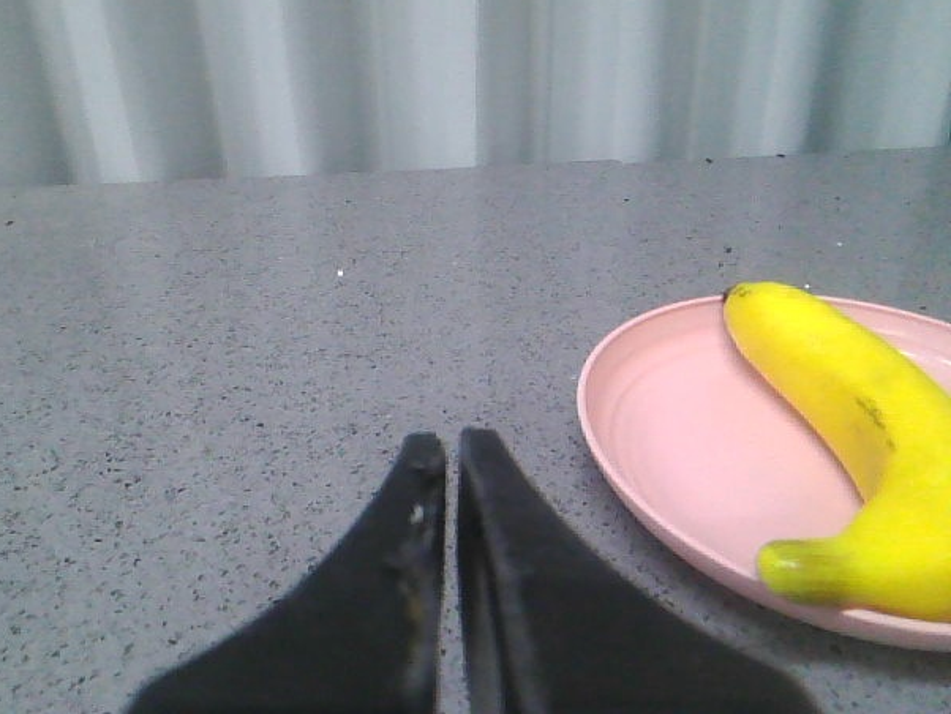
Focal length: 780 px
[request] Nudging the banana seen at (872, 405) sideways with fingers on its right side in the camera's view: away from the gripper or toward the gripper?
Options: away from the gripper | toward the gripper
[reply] toward the gripper
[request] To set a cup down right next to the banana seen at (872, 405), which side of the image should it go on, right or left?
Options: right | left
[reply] right
